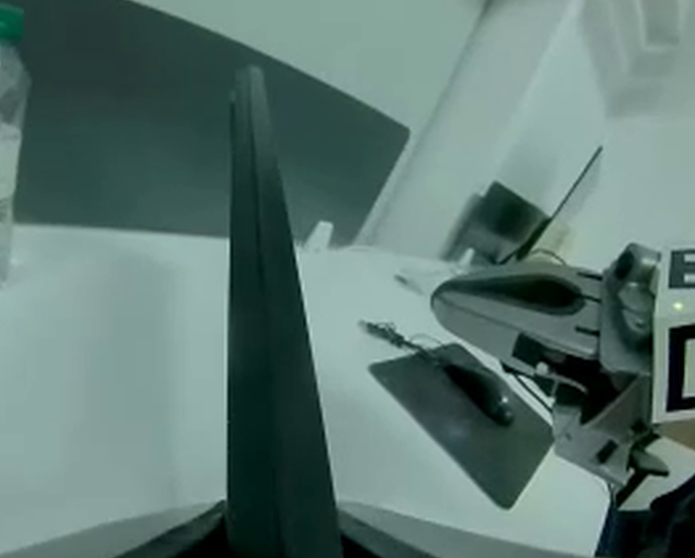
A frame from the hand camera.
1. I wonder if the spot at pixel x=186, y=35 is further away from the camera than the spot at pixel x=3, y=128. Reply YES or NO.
YES
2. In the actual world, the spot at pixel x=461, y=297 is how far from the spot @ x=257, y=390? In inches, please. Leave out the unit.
7.0
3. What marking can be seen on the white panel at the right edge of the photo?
It has bold black shapes printed on it, like letters or part of a marker.
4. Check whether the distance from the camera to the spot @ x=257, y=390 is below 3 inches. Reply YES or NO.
NO
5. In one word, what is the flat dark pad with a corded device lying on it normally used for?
Mousing
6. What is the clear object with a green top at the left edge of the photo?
It is a plastic bottle with a green cap.
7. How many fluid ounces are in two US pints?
32 fluid ounces
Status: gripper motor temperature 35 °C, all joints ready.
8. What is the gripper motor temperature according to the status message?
The gripper motor temperature is 35 °C.
